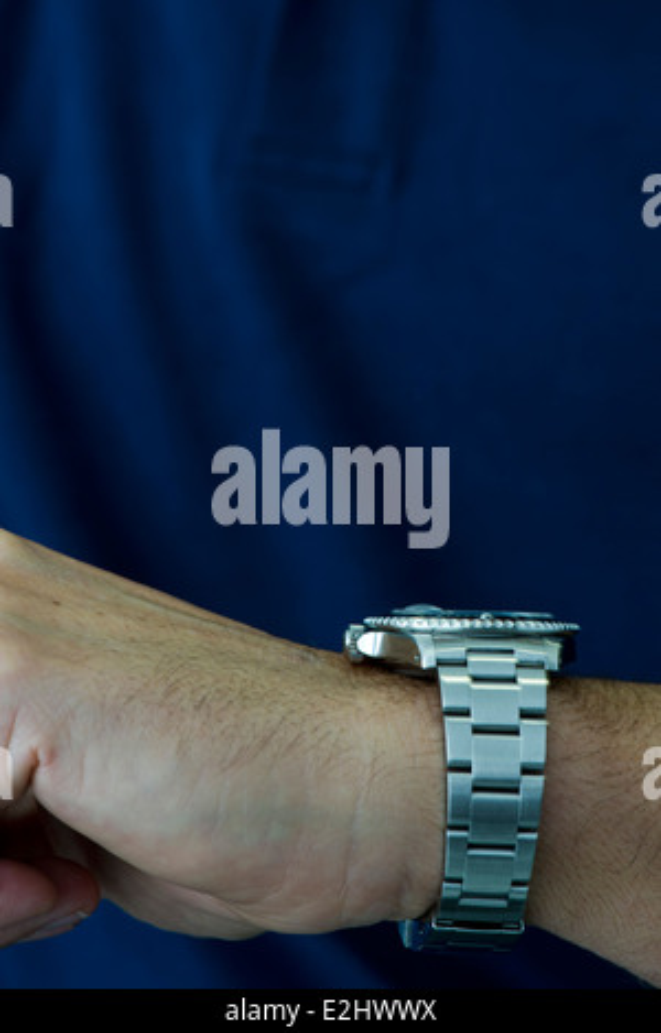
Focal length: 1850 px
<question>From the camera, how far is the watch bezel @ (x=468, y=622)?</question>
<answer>It's 34.8 cm away.</answer>
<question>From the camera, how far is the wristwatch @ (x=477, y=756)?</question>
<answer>It's 33.2 cm away.</answer>
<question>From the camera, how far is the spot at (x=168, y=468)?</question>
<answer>It's 45.7 cm away.</answer>
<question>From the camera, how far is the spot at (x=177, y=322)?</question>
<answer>It's 45.5 cm away.</answer>
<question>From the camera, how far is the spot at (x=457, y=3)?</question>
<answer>It's 44.8 cm away.</answer>
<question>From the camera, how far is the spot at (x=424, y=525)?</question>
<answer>It's 46.1 cm away.</answer>
